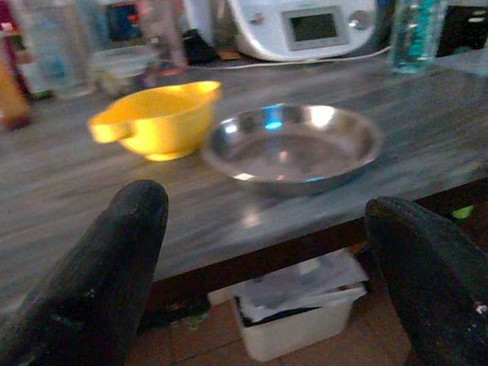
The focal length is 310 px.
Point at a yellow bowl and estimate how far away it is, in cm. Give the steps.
Pixel: (163, 122)
Edge pixels: (92, 133), (212, 116)
Apparent size = √((212 − 92)² + (133 − 116)²) = 121 px
Actual size ≈ 11.3 cm
Depth = focal length × actual size / apparent size = 310 × 11.3 / 121 = 29.0 cm
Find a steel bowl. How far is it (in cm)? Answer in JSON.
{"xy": [280, 149], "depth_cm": 31.8}
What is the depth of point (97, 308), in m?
0.058
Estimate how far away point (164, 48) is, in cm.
62.5
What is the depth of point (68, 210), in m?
0.265
